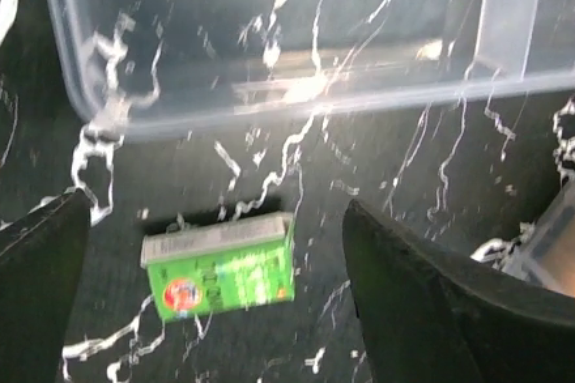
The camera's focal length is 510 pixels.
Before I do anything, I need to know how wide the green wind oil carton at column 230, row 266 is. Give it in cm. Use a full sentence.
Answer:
The green wind oil carton at column 230, row 266 has a width of 3 cm.
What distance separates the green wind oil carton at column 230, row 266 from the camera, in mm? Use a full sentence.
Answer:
The green wind oil carton at column 230, row 266 appears at a camera distance of 198 mm.
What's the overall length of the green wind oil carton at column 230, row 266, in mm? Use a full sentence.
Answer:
Measured end to end, the green wind oil carton at column 230, row 266 is approximately 56 mm.
